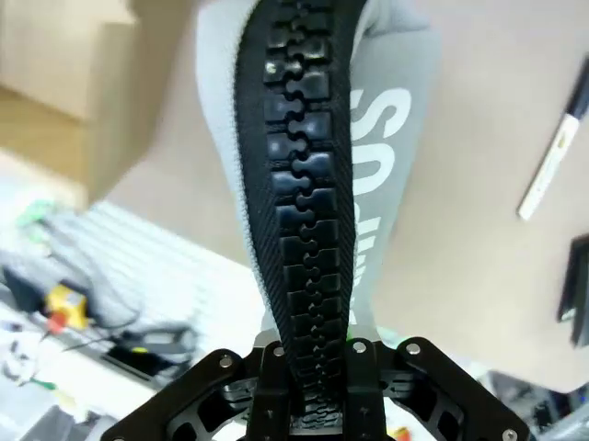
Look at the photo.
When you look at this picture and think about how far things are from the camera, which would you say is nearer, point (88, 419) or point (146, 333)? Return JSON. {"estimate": "point (146, 333)"}
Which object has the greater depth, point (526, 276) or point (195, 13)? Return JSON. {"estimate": "point (526, 276)"}
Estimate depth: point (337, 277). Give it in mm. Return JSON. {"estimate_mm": 76}
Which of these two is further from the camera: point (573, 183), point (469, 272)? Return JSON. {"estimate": "point (469, 272)"}
